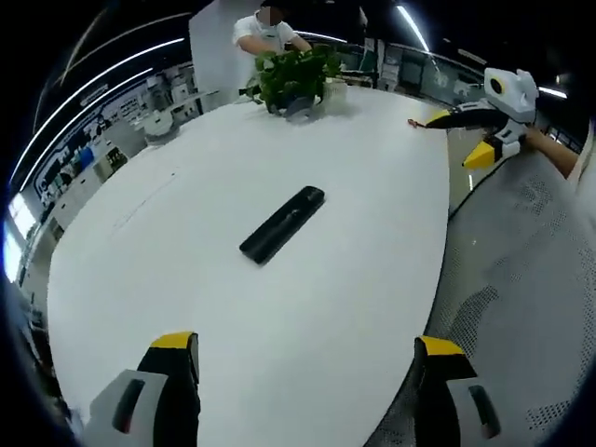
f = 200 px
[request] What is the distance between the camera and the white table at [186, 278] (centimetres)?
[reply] 22.4 centimetres.
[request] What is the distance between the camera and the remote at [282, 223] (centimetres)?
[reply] 25.8 centimetres.
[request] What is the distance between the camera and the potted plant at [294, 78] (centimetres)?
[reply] 50.5 centimetres.
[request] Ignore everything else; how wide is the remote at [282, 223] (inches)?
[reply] 1.6 inches.
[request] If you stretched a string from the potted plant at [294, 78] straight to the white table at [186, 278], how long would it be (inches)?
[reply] 26.8 inches.
